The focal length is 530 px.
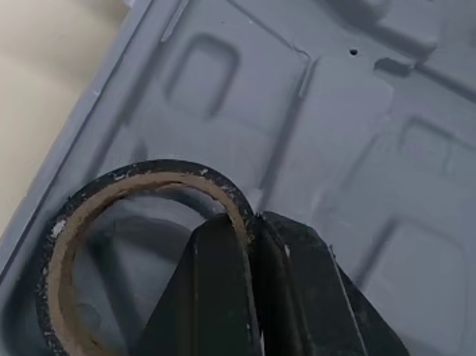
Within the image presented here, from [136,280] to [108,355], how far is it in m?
0.016

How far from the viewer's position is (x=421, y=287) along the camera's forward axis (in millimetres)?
124

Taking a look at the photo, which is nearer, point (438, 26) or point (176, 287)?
point (176, 287)

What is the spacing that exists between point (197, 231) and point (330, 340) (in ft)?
0.104

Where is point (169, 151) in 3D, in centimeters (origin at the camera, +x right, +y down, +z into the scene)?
(-1.5, -0.6, 11.6)

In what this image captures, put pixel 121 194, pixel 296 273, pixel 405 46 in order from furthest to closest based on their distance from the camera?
pixel 405 46
pixel 121 194
pixel 296 273

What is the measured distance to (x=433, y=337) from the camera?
0.121 meters

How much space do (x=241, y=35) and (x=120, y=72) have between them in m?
0.035

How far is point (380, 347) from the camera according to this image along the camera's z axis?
0.214ft

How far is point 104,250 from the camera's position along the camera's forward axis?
103 millimetres

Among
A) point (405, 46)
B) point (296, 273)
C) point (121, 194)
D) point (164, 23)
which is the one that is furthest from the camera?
point (405, 46)

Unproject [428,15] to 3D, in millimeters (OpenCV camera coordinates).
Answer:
(51, -44, 146)

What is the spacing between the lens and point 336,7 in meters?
0.142

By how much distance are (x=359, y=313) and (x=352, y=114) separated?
70mm

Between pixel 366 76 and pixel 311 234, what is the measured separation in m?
0.062

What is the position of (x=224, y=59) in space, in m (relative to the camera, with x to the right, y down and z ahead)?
(-0.003, -0.028, 0.129)

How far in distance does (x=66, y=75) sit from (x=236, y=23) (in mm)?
44

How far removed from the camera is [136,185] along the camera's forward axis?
9.7cm

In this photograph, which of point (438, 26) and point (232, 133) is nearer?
point (232, 133)

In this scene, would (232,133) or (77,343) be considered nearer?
(77,343)

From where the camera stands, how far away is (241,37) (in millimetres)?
132

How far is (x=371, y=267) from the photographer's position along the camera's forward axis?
0.400ft

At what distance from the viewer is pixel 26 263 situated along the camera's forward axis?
92mm
